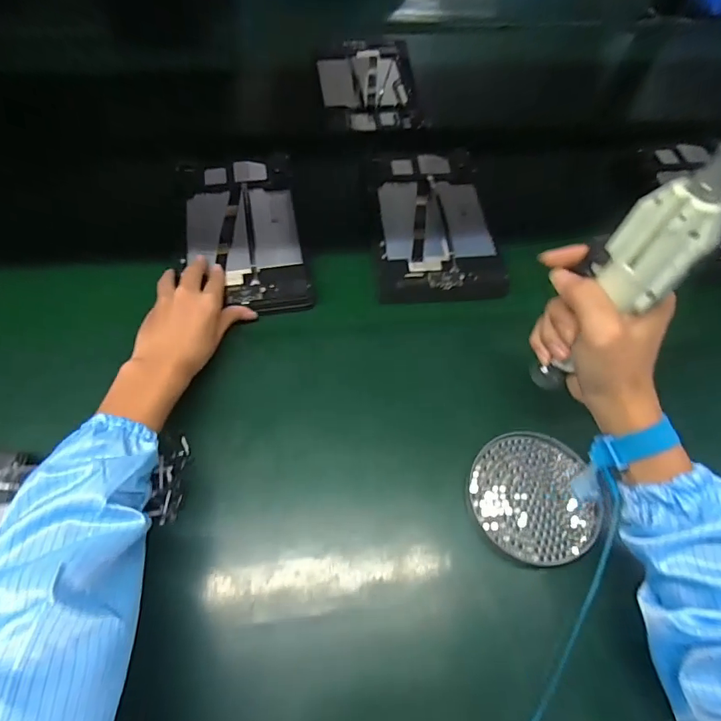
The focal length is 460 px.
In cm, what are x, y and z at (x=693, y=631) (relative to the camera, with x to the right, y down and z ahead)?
(20.4, 16.5, 27.9)

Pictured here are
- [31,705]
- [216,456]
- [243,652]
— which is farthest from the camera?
[216,456]

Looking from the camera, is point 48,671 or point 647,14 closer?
point 48,671

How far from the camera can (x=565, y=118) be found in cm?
104.6

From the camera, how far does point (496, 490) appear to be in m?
0.41

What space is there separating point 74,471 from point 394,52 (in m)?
0.80

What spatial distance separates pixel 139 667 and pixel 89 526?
0.15m

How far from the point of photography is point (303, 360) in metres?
0.49

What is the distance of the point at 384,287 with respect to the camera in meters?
0.52

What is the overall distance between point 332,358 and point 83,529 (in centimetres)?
27.3

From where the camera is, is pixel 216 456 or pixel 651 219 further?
pixel 216 456

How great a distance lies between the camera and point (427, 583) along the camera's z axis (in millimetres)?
386

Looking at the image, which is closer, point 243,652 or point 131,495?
point 131,495

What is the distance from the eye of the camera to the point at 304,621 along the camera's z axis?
1.219 feet

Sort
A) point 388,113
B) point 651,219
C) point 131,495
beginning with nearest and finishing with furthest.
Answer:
point 651,219 → point 131,495 → point 388,113

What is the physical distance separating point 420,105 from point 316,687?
747mm

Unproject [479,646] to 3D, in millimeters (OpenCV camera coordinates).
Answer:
(96, 233, 370)

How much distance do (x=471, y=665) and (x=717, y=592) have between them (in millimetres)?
184

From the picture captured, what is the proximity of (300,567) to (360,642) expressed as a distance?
0.07 metres

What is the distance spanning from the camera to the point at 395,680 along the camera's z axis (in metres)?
0.36

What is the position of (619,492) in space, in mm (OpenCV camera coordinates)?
(192, 98, 337)

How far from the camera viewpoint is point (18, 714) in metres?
0.20

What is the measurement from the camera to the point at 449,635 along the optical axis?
0.37 m
